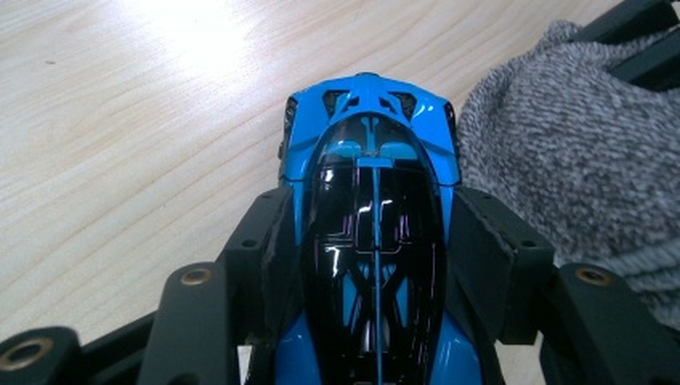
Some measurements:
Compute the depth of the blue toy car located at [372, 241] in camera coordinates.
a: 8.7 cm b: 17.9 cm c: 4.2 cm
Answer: a
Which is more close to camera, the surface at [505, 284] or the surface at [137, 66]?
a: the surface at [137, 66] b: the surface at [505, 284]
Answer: b
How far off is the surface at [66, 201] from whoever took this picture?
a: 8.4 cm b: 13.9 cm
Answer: b
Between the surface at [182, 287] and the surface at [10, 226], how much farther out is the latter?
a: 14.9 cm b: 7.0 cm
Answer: b
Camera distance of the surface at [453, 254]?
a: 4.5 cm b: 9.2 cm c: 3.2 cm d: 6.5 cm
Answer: b
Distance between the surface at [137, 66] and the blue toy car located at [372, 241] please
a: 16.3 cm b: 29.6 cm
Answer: a
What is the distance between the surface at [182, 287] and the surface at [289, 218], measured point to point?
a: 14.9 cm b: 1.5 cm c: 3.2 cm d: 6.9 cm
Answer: c
